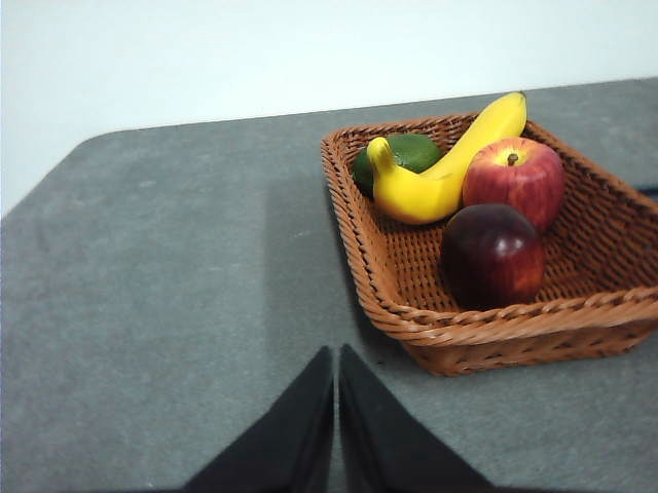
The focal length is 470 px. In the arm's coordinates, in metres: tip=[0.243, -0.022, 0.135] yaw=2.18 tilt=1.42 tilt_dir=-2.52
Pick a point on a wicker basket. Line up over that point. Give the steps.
Wicker basket: pixel (483, 324)
Spot straight below the gripper: below the picture
Error right in the picture: about 0.063 m
Error up in the picture: about 0.078 m
Picture right, in the arm's axes = (cos(yaw), sin(yaw)) = (cos(2.18), sin(2.18)) = (-0.572, 0.820)
Picture up, in the arm's axes = (-sin(yaw), cos(yaw)) = (-0.820, -0.572)
Move = error right * picture right + error up * picture up = 0.063 * (-0.572, 0.820) + 0.078 * (-0.820, -0.572) = (-0.100, 0.007) m
Goal = tip + move = (0.243, -0.022) + (-0.100, 0.007) = (0.143, -0.015) m
Length of the move = sqrt((-0.100)^2 + 0.007^2) = 0.100 m
Lined up to begin with (within 0.02 m)? 0.100 >= 0.02, so no
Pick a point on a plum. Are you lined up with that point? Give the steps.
Plum: pixel (492, 256)
Spot straight below the gripper: below the picture
Error right in the picture: about 0.084 m
Error up in the picture: about 0.135 m
Picture right, in the arm's axes = (cos(yaw), sin(yaw)) = (cos(2.18), sin(2.18)) = (-0.572, 0.820)
Picture up, in the arm's axes = (-sin(yaw), cos(yaw)) = (-0.820, -0.572)
Move = error right * picture right + error up * picture up = 0.084 * (-0.572, 0.820) + 0.135 * (-0.820, -0.572) = (-0.159, -0.008) m
Goal = tip + move = (0.243, -0.022) + (-0.159, -0.008) = (0.084, -0.030) m
Length of the move = sqrt((-0.159)^2 + (-0.008)^2) = 0.159 m
Lined up (within 0.02 m)? 0.159 >= 0.02, so no
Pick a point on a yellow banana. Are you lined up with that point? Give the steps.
Yellow banana: pixel (442, 169)
Spot straight below the gripper: below the picture
Error right in the picture: about 0.081 m
Error up in the picture: about 0.265 m
Picture right, in the arm's axes = (cos(yaw), sin(yaw)) = (cos(2.18), sin(2.18)) = (-0.572, 0.820)
Picture up, in the arm's axes = (-sin(yaw), cos(yaw)) = (-0.820, -0.572)
Move = error right * picture right + error up * picture up = 0.081 * (-0.572, 0.820) + 0.265 * (-0.820, -0.572) = (-0.264, -0.085) m
Goal = tip + move = (0.243, -0.022) + (-0.264, -0.085) = (-0.021, -0.107) m
Length of the move = sqrt((-0.264)^2 + (-0.085)^2) = 0.277 m
Lined up (within 0.02 m)? 0.277 >= 0.02, so no
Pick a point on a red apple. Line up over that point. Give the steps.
Red apple: pixel (514, 178)
Spot straight below the gripper: below the picture
Error right in the picture: about 0.117 m
Error up in the picture: about 0.205 m
Picture right, in the arm's axes = (cos(yaw), sin(yaw)) = (cos(2.18), sin(2.18)) = (-0.572, 0.820)
Picture up, in the arm's axes = (-sin(yaw), cos(yaw)) = (-0.820, -0.572)
Move = error right * picture right + error up * picture up = 0.117 * (-0.572, 0.820) + 0.205 * (-0.820, -0.572) = (-0.235, -0.021) m
Goal = tip + move = (0.243, -0.022) + (-0.235, -0.021) = (0.008, -0.043) m
Length of the move = sqrt((-0.235)^2 + (-0.021)^2) = 0.236 m
Lined up to begin with (within 0.02 m)? 0.236 >= 0.02, so no
